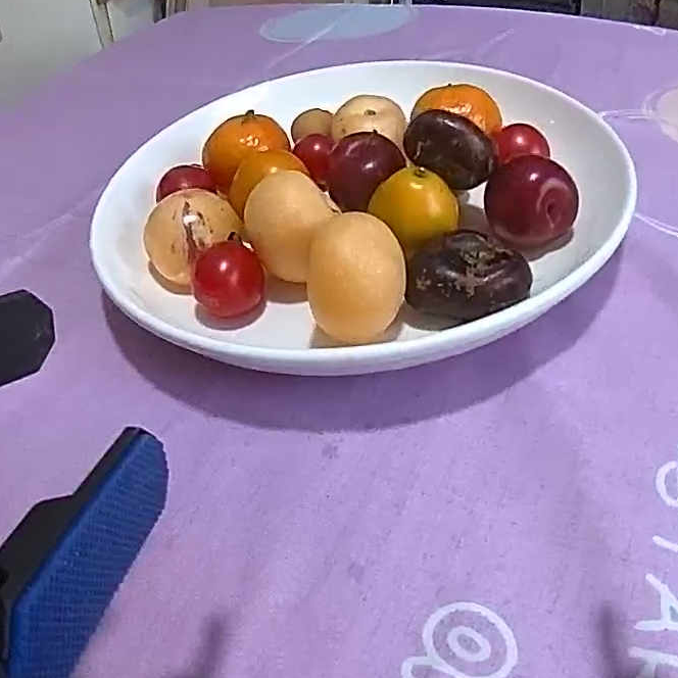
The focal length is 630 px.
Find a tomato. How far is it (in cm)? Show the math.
Position in the image: (230, 284)
Endpoints: (211, 247), (244, 314)
Size in pixels = sqrt((244 - 211)**2 + (314 - 247)**2) = 75 px
Real size ~ 3.0 cm
Depth = focal length * real size / size in pixels = 630 * 3.0 / 75 = 25.2 cm
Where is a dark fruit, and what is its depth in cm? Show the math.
Position in the image: (440, 141)
Endpoints: (410, 122), (489, 173)
Size in pixels = sqrt((489 - 410)**2 + (173 - 122)**2) = 94 px
Real size ~ 4.0 cm
Depth = focal length * real size / size in pixels = 630 * 4.0 / 94 = 26.8 cm
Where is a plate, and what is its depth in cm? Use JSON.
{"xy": [123, 201], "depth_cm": 29.3}
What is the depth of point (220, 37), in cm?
62.0
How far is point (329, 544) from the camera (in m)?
0.18
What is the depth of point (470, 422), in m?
0.22
